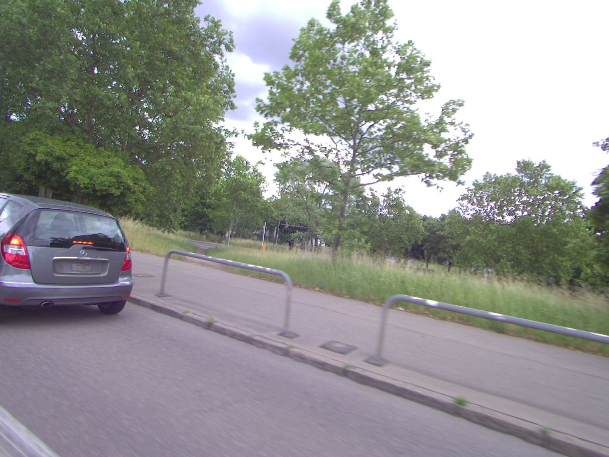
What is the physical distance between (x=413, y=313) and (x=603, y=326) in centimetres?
361

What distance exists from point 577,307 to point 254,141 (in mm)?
9441

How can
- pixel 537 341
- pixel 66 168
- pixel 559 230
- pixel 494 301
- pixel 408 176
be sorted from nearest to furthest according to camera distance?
pixel 537 341, pixel 494 301, pixel 408 176, pixel 66 168, pixel 559 230

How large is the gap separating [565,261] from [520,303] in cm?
3223

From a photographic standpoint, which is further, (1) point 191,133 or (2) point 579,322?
(1) point 191,133

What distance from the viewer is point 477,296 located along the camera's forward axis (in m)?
8.55

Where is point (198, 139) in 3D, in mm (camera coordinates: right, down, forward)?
(-5362, -4317, 19410)

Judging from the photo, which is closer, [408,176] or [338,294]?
[338,294]

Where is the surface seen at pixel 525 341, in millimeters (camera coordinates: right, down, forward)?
(4100, 2016, 6742)

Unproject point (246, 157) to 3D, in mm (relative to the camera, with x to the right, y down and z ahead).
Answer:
(-7031, -8248, 46352)

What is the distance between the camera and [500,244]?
1479 inches

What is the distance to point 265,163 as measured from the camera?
11.7m

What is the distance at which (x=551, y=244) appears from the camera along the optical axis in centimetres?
3333

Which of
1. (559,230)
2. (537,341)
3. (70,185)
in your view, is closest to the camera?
(537,341)

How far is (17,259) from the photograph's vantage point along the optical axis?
420 centimetres

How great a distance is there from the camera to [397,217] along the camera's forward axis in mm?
50564

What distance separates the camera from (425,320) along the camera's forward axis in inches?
297

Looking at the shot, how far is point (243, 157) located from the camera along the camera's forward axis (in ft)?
154

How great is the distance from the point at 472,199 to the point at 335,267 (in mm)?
33100

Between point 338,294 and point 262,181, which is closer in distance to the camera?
point 338,294

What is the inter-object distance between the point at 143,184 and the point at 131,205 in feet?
4.46

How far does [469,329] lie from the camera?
723 centimetres

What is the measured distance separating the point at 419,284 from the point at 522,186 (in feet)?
114
